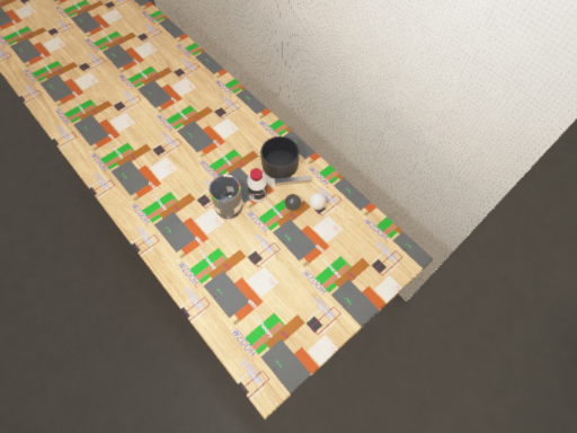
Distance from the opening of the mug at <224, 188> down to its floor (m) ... 0.089
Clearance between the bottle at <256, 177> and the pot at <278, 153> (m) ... 0.036
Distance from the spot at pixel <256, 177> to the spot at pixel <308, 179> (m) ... 0.163
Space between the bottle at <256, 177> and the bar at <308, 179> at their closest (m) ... 0.027
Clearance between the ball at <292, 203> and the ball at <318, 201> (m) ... 0.019
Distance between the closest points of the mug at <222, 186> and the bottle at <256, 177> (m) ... 0.022
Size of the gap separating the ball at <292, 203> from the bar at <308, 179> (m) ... 0.046
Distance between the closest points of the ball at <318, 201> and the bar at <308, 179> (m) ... 0.050
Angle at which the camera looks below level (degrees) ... 62
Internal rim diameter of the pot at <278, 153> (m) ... 0.093
